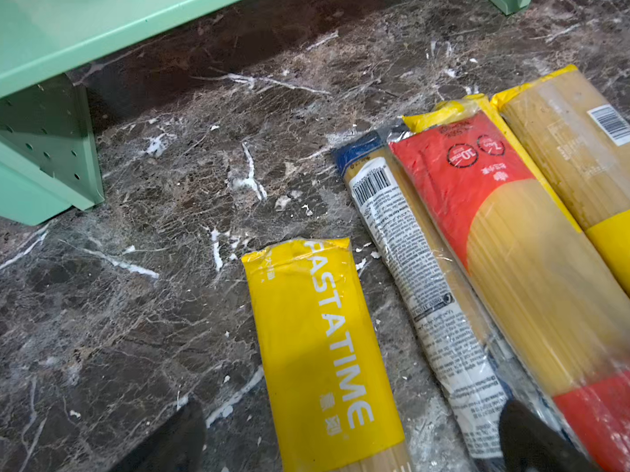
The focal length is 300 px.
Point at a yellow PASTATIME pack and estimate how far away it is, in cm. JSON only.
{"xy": [336, 417], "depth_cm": 18.4}
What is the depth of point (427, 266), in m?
0.21
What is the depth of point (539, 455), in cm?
7.6
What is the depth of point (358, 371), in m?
0.20
